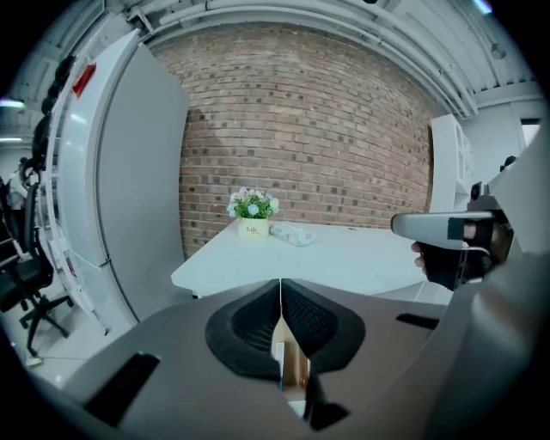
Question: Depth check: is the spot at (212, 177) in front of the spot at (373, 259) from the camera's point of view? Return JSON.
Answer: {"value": false}

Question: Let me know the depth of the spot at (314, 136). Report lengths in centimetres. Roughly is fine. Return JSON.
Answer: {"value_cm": 69}

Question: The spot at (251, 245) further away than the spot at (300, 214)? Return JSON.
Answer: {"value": false}

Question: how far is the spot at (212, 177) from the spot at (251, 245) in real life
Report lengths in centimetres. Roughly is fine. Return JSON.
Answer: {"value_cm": 53}

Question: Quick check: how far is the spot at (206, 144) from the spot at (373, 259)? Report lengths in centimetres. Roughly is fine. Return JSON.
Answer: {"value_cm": 100}

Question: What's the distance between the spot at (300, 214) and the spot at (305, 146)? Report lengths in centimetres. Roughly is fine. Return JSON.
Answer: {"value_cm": 42}

